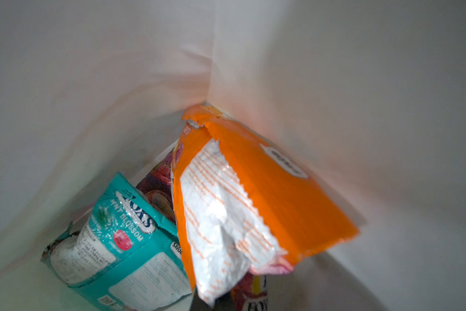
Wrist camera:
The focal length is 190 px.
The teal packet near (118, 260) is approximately 9.9 centimetres in width.
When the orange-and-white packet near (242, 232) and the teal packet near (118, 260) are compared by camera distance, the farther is the teal packet.
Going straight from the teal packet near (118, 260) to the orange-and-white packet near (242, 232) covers 12.3 centimetres.
